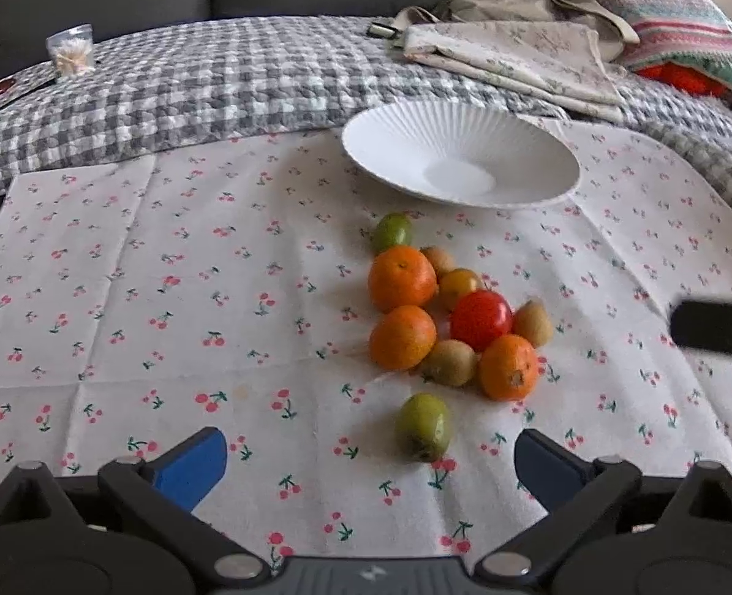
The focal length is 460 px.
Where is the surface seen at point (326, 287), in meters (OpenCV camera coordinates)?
(-0.026, -0.007, 0.301)

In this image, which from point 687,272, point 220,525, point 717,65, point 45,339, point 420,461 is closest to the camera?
point 220,525

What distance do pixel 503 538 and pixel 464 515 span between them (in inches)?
0.90

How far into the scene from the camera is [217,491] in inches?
7.92

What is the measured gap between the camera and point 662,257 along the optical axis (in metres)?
0.344

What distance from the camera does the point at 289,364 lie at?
258 mm

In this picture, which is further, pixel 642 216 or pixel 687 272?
pixel 642 216

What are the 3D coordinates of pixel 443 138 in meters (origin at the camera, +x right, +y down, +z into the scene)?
(0.078, -0.162, 0.442)

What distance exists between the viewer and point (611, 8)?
0.592 metres

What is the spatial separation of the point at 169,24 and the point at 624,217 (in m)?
0.907

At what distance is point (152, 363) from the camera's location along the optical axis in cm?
25.5

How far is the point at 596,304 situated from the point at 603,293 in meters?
0.017

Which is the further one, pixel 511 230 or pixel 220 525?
pixel 511 230

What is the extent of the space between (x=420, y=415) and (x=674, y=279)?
270 mm

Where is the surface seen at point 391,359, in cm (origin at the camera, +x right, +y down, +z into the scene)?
(1.3, 3.3, 24.2)

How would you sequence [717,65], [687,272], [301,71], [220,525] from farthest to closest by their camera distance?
[717,65] > [301,71] > [687,272] > [220,525]

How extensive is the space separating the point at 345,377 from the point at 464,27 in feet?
2.079

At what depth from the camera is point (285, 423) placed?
0.755ft

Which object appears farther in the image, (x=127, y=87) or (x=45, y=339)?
(x=127, y=87)

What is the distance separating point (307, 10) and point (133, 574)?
983mm

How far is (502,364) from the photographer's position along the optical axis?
0.751 feet

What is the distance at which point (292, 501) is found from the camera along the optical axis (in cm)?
20.0

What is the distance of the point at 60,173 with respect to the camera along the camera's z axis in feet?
1.358
